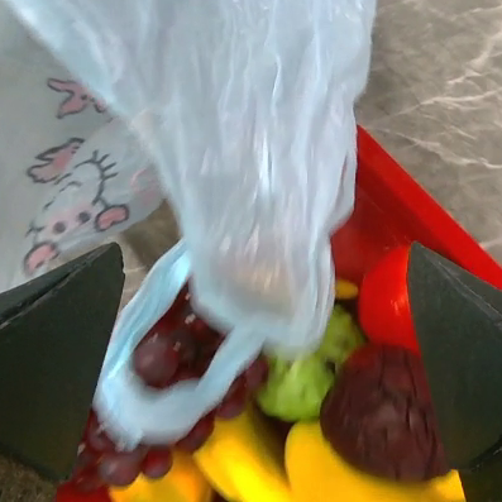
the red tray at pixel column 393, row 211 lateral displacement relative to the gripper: Right: 7.5 cm
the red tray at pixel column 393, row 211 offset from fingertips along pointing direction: 10.7 cm
